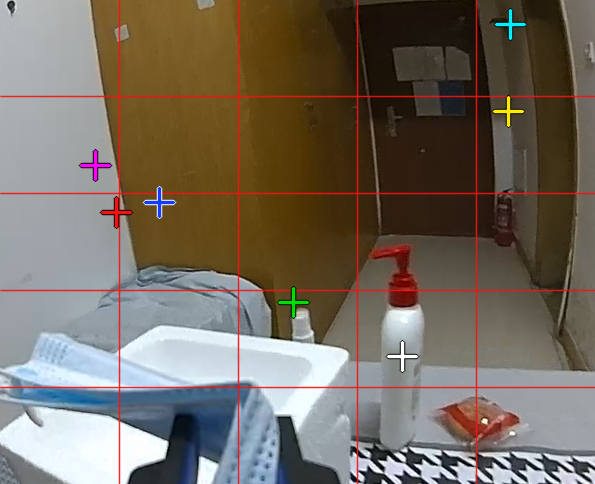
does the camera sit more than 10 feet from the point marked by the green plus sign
no
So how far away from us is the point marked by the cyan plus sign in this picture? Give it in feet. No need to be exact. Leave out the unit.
9
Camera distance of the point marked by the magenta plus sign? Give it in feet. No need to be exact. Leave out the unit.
5
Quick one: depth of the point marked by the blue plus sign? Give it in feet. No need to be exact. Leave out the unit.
5
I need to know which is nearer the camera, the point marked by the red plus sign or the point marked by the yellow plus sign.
point marked by the red plus sign
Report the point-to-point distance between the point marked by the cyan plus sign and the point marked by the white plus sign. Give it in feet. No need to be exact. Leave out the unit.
11
